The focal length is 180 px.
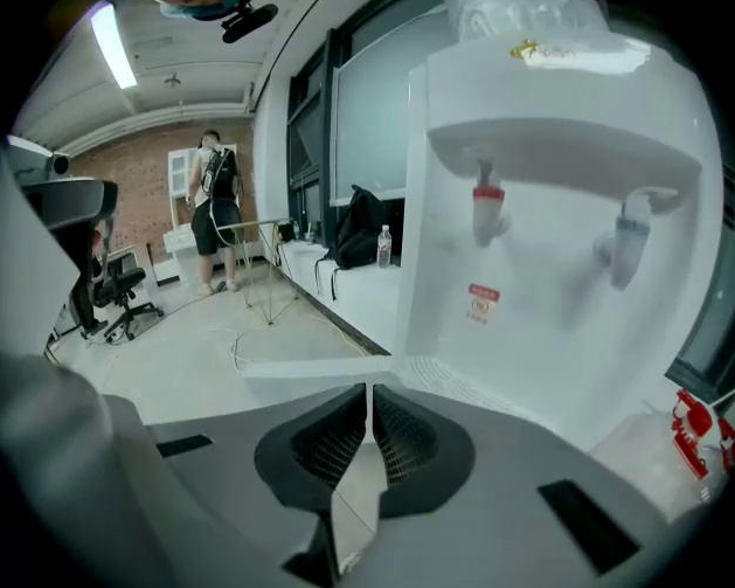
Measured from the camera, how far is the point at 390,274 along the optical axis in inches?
36.47

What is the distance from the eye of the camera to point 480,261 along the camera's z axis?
0.173 metres

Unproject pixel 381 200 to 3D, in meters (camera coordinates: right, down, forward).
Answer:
(0.091, -0.618, 1.085)

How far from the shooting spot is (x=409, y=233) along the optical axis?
0.697 ft

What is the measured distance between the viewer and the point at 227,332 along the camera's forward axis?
1016mm

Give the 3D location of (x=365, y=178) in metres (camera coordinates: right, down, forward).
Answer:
(-0.019, -0.834, 1.141)

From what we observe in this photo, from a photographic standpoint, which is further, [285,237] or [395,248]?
[285,237]

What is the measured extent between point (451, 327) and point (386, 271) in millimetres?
755

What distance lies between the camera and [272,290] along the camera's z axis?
1690 mm

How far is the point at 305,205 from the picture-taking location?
6.666 ft

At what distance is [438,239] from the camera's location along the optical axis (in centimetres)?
19.9

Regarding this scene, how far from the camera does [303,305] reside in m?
1.394

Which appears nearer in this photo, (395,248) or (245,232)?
(395,248)

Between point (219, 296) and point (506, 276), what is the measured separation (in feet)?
7.240

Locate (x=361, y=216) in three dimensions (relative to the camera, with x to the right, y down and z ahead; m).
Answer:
(-0.035, -0.448, 0.977)

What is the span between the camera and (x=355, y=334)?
1.007 metres

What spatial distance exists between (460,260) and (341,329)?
1.000 meters

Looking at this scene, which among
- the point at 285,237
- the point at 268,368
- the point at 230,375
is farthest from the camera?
the point at 285,237

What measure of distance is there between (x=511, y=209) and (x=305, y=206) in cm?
235.7

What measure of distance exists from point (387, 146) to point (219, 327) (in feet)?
5.498

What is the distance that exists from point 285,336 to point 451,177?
1.127m

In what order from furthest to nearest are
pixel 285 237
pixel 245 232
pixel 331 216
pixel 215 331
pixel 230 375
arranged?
1. pixel 245 232
2. pixel 285 237
3. pixel 331 216
4. pixel 215 331
5. pixel 230 375
